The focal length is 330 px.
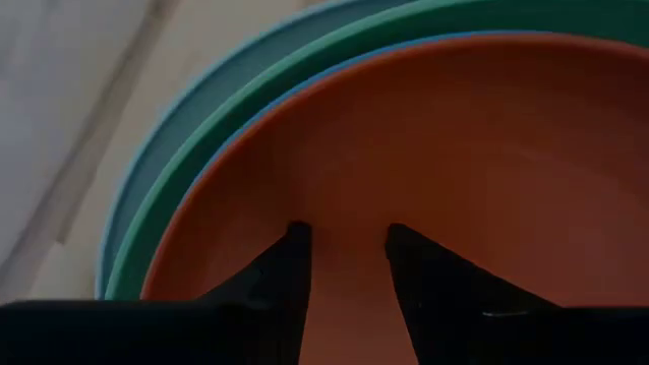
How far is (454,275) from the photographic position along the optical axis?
70 mm

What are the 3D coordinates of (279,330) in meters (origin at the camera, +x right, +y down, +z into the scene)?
(-0.008, 0.027, 0.059)

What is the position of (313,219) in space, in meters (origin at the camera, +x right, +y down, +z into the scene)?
(-0.003, 0.012, 0.106)

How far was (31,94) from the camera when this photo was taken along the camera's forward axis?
0.472 feet

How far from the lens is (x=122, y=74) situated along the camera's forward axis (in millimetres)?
140

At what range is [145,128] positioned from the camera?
0.143 metres

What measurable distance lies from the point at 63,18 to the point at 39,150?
0.193 feet

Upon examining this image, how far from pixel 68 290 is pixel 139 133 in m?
0.086

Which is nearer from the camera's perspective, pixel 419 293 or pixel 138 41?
pixel 419 293

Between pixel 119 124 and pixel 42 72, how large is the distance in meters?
0.039

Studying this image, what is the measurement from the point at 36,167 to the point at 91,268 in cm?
5.3

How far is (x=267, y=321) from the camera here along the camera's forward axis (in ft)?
0.170

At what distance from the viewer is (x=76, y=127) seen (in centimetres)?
14.5

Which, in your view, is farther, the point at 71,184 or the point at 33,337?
the point at 71,184

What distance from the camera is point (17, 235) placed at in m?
0.157

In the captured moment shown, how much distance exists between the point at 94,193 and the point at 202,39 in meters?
0.086

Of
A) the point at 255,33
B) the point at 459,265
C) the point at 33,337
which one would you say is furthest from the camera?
the point at 255,33

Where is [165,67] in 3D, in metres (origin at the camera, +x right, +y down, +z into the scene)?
(-0.067, -0.048, 0.138)

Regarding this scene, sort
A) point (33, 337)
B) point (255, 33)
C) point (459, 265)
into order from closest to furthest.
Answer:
point (33, 337), point (459, 265), point (255, 33)

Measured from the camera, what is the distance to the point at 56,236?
0.510 ft

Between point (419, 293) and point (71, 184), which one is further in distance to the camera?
point (71, 184)

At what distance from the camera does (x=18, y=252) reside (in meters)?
0.158

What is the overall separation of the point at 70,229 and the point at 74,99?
6.0 cm
